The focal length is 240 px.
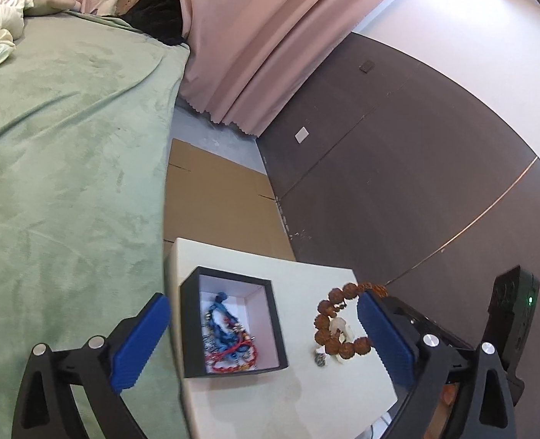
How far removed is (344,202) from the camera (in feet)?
3.507

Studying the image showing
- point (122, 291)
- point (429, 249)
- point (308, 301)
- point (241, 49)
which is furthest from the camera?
point (241, 49)

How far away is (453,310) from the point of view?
1.898ft

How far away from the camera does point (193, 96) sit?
4.579ft

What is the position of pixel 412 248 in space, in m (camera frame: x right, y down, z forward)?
(0.535, 0.104, 0.768)

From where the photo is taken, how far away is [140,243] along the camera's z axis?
277mm

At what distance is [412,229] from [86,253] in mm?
950

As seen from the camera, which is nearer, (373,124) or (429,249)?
(429,249)

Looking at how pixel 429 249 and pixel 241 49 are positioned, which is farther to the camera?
pixel 241 49

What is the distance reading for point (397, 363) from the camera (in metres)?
0.067

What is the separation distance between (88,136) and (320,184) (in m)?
1.084

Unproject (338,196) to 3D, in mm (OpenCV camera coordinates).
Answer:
(333, -113, 1106)

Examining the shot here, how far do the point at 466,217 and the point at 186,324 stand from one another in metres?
0.884

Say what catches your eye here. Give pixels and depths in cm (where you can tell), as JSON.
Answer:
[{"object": "green bed", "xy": [54, 192]}, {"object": "red cord bracelet", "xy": [232, 359]}, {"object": "dark wall panel", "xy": [399, 192], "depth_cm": 85.9}, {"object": "white table", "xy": [284, 415], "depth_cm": 23.6}, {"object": "black box", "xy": [231, 275], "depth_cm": 27.1}]

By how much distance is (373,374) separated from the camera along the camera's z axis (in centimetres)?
38.7

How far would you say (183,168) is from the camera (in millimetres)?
1118

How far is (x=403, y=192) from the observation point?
0.844 metres

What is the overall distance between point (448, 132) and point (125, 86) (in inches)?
44.19
